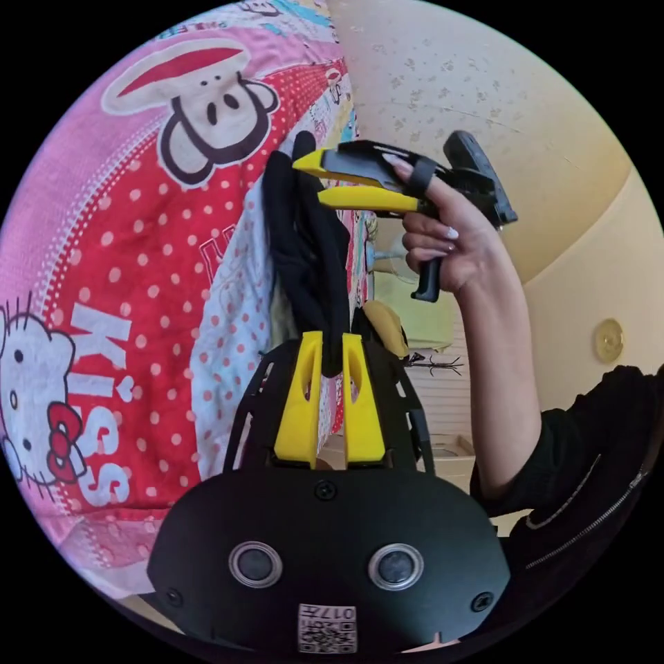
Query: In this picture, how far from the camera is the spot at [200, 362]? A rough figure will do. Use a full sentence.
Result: Seen from the camera, the spot at [200, 362] lies at a depth of 14cm.
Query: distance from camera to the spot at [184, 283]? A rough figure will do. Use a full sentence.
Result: Seen from the camera, the spot at [184, 283] lies at a depth of 12cm.
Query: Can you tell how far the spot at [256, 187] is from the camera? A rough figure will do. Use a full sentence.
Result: The estimated depth of the spot at [256, 187] from the camera is 18cm.
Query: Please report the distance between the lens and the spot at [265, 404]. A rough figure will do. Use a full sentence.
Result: In camera coordinates, the spot at [265, 404] has a depth of 8cm.
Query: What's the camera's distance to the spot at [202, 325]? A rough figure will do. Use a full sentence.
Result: The distance between the lens and the spot at [202, 325] is 14cm.
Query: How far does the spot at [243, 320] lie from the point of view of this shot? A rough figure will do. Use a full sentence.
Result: The range from the camera to the spot at [243, 320] is 20cm.
